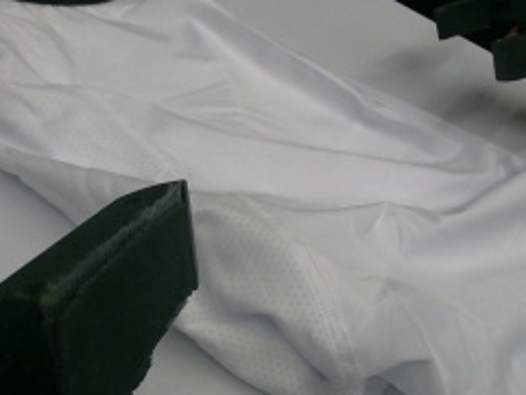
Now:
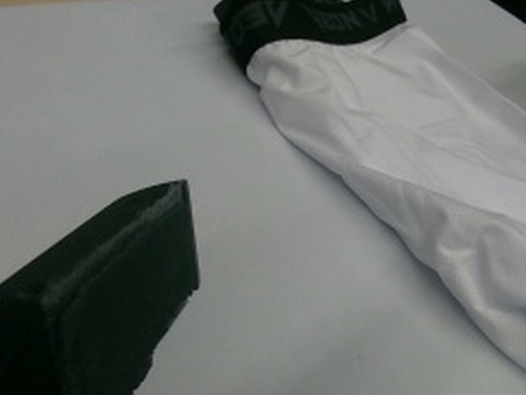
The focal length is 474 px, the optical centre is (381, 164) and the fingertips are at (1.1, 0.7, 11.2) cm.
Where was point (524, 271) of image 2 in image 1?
[251, 266]
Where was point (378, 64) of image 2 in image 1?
[124, 27]
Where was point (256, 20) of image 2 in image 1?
out of view
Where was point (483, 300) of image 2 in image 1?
[205, 312]
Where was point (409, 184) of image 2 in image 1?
[99, 173]
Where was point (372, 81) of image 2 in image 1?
[106, 48]
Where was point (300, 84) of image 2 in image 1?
out of view
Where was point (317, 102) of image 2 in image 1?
out of view
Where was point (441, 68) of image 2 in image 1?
[216, 26]
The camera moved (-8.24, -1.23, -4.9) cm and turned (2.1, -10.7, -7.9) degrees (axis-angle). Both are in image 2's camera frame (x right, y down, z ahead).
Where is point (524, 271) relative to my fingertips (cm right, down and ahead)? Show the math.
Same point in image 1: (251, 266)
Lens distortion: small
With the camera's turn undone = (251, 266) rotated by (-2.1, 10.7, 7.9) degrees = (328, 268)
Disparity in x = 328 - 524 = -196 px
Pixels from centre = 328 - 381 = -53 px
Depth = (focal length * move right - pixels from centre * move ahead) / disparity = (474 * (-8.24) - (-53) * (-4.9)) / (-196) = (-3905.76 - 259.7) / (-196) = -4165.46 / (-196) = 21.3 cm
Right of the camera = (x - centre x) * depth / focal length = (524 - 381) * 21.3 / 474 = 6.4 cm
Down from the camera = (y - centre y) * depth / focal length = (271 - 164) * 21.3 / 474 = 4.8 cm
From the fingertips = (right, down, depth) - fingertips = (6.4, 4.8, 21.3) - (1.1, 0.7, 11.2) = (5.3, 4.1, 10.1) cm
If I closed now, would that point be between the fingertips? no
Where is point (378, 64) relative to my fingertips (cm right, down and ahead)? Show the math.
Same point in image 1: (124, 27)
Lens distortion: small
With the camera's turn undone = (124, 27) rotated by (-2.1, 10.7, 7.9) degrees = (249, 30)
Disparity in x = 249 - 378 = -129 px
Pixels from centre = 249 - 381 = -132 px
Depth = (focal length * move right - pixels from centre * move ahead) / disparity = (474 * (-8.24) - (-132) * (-4.9)) / (-129) = (-3905.76 - 646.8) / (-129) = -4552.56 / (-129) = 35.3 cm
Right of the camera = (x - centre x) * depth / focal length = (378 - 381) * 35.3 / 474 = -0.2 cm
Down from the camera = (y - centre y) * depth / focal length = (64 - 164) * 35.3 / 474 = -7.4 cm
From the fingertips = (right, down, depth) - fingertips = (-0.2, -7.4, 35.3) - (1.1, 0.7, 11.2) = (-1.3, -8.1, 24.1) cm
If I closed now, would that point be between the fingertips? no
